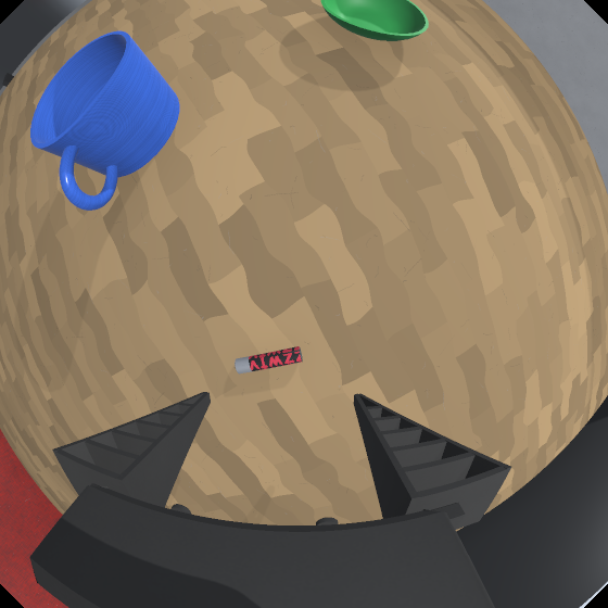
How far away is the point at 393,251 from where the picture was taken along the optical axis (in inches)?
6.33

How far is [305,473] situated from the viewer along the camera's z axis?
18.5 cm

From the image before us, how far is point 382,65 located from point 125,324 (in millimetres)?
295

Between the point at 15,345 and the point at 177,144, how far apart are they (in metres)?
0.321

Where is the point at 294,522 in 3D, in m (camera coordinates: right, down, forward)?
(-0.009, 0.224, 0.196)

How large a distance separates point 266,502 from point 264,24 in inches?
17.50

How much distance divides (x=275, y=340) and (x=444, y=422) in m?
0.158

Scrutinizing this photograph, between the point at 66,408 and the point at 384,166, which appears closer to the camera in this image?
the point at 384,166

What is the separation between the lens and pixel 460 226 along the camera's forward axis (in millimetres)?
158

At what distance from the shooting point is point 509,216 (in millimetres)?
156

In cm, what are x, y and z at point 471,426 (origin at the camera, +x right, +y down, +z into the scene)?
(15.2, 11.1, 18.1)

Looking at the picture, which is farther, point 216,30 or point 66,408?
point 66,408

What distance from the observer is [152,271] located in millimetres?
162

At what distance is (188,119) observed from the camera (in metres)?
0.146

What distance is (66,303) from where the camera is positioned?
0.165 meters

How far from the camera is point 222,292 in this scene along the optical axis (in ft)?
0.539

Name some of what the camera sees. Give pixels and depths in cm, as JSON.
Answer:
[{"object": "battery", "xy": [268, 359], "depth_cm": 16.0}, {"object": "bowl", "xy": [378, 24], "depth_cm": 12.6}, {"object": "mug", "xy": [110, 121], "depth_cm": 9.1}]

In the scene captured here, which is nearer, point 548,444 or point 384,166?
point 384,166
